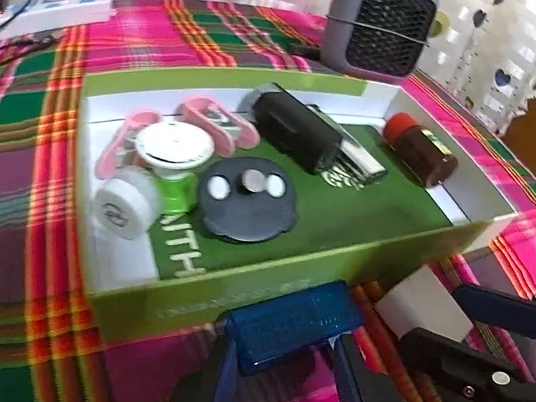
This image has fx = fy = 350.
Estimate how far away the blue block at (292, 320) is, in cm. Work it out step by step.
Real size ~ 2.1 cm
Edges: (284, 295), (302, 347)
Apparent size = sqrt((302 - 284)**2 + (347 - 295)**2) = 55 px
Distance = focal length * real size / apparent size = 350 * 2.1 / 55 = 13.4 cm
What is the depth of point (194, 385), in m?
0.090
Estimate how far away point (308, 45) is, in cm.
36.5
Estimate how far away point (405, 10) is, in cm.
27.0
